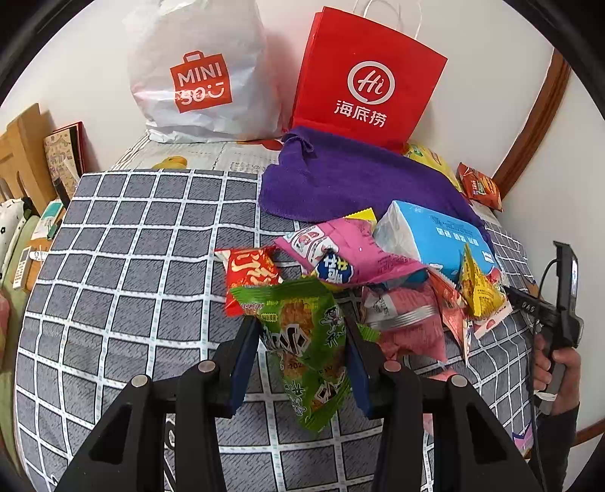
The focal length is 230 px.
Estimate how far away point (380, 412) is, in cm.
6.0
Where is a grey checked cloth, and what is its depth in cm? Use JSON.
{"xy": [132, 246], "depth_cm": 18.4}
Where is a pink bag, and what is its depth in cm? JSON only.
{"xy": [352, 254], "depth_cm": 16.2}
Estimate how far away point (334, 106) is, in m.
0.333
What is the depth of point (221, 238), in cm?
20.9
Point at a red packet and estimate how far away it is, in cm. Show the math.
Position in the image: (251, 269)
Endpoints: (225, 283), (280, 273)
Size in pixels = sqrt((280 - 225)^2 + (283 - 273)^2) = 56 px
Actual size ≈ 4.3 cm
Distance from the camera = focal length * actual size / size in pixels = 230 * 4.3 / 56 = 17.7 cm
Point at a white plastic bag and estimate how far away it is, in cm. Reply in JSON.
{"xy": [200, 76], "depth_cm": 23.5}
